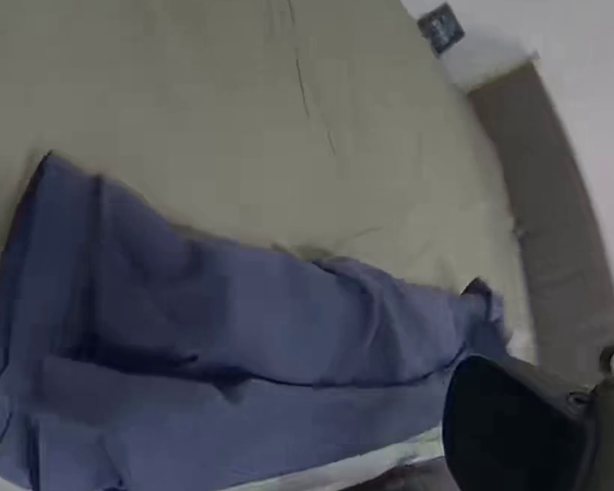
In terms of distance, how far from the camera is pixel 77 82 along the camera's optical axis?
0.168 metres

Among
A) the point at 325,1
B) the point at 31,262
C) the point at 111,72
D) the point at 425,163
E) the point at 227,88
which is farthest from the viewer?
the point at 425,163

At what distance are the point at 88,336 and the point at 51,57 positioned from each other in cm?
12.8

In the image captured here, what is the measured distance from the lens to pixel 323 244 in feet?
1.069

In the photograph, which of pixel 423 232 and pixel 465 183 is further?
pixel 465 183

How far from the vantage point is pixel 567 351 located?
104.7 centimetres

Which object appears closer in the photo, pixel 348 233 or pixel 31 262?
pixel 31 262

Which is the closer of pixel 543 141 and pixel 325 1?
pixel 325 1

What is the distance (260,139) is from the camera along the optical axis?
0.286m

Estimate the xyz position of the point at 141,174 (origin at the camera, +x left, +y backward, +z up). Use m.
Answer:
(0.080, -0.194, 0.033)

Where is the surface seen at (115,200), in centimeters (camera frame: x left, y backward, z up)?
(8.1, -16.7, 1.8)

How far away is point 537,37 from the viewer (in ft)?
4.533

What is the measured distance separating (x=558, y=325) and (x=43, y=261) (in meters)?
1.265

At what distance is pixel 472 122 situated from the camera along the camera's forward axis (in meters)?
1.329

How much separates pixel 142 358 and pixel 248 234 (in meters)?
0.108

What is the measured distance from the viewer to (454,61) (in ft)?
4.901

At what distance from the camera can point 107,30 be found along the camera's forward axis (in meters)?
0.187

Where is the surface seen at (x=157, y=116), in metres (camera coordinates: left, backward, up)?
(0.079, -0.208, 0.067)

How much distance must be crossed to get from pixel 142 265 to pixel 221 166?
0.303 feet

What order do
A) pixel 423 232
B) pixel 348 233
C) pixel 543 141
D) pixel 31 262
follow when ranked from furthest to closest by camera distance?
1. pixel 543 141
2. pixel 423 232
3. pixel 348 233
4. pixel 31 262

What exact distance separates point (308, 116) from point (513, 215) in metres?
1.116

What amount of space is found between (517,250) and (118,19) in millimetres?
1270

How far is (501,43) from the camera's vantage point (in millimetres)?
1412
